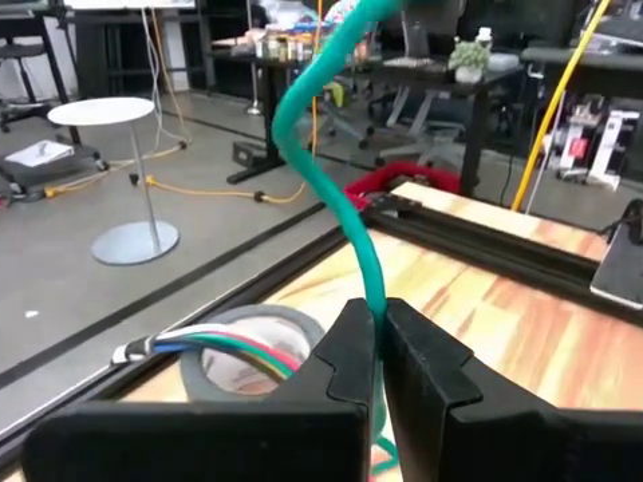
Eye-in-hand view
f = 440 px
[request] Distance of point x=154, y=229 from the lens in feet?
[reply] Around 7.1 ft.
[request] Distance of the grey tape roll at x=202, y=380 from the lens in feet?
[reply] Around 0.9 ft.
[request] Distance of point x=150, y=76 from the lens in feet?
[reply] Around 14.2 ft.
[request] Distance of point x=249, y=123 from the lens in feet?
[reply] Around 13.4 ft.
[request] Distance of point x=202, y=119 from the lens in feet?
[reply] Around 13.8 ft.
[request] Distance of point x=405, y=39 from the lens in feet?
[reply] Around 8.4 ft.
[request] Please verify whether the lens is less than 4 ft from point x=277, y=220.
[reply] No
